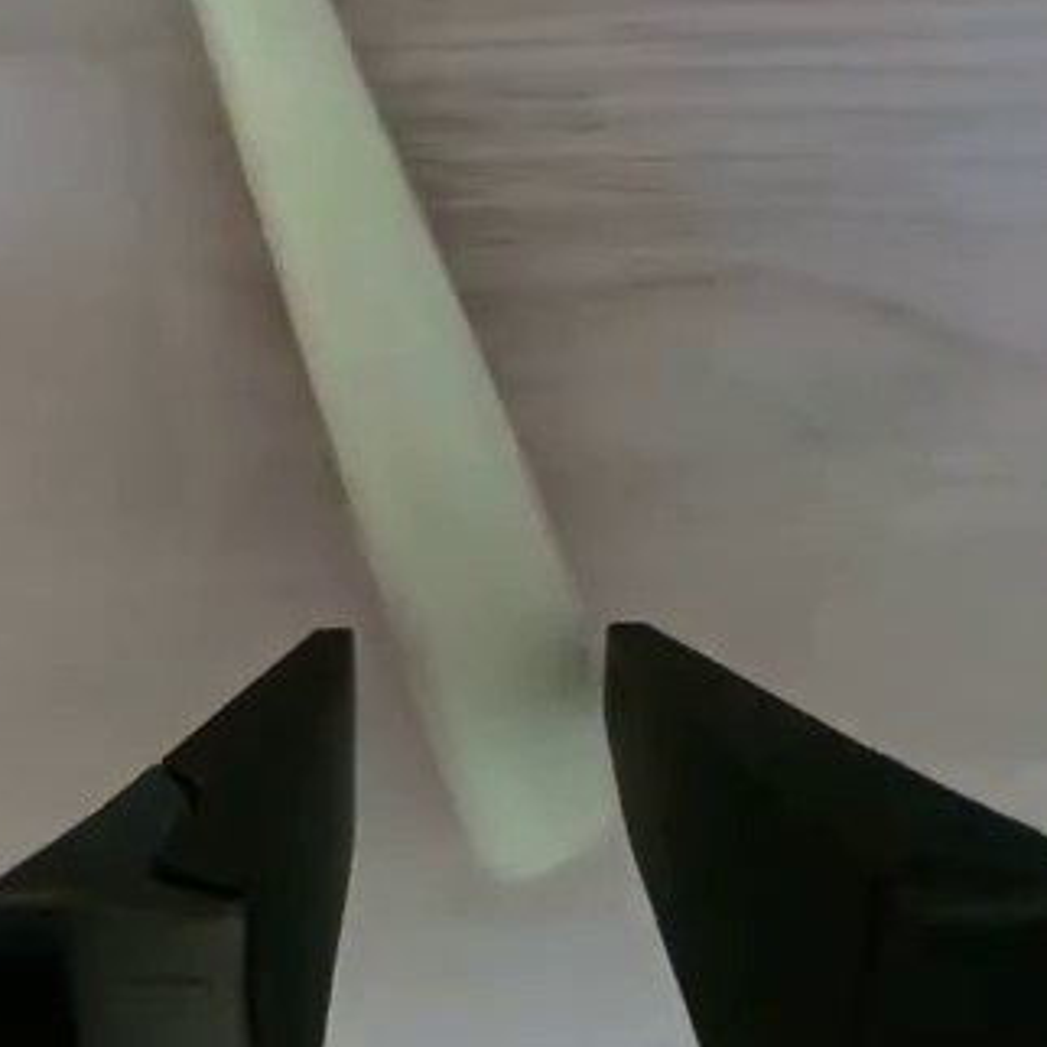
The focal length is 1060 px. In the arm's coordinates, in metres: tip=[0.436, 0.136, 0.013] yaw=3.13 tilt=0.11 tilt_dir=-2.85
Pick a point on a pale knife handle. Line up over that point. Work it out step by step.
Pale knife handle: pixel (398, 434)
Spot straight below the gripper: (454, 621)
Error right in the picture ≈ -0.006 m
Error up in the picture ≈ 0.021 m
Picture right, in the arm's axes = (cos(yaw), sin(yaw)) = (cos(3.13), sin(3.13)) = (-1.000, 0.012)
Picture up, in the arm's axes = (-sin(yaw), cos(yaw)) = (-0.012, -1.000)
Move = error right × picture right + error up × picture up = -0.006 × (-1.000, 0.012) + 0.021 × (-0.012, -1.000) = (0.006, -0.021) m
Goal = tip + move = (0.436, 0.136) + (0.006, -0.021) = (0.442, 0.115) m
Distance to move = √(0.006² + (-0.021)²) = 0.022 m
Lined up before moving (within 0.02 m)? 0.022 ≥ 0.02, so no
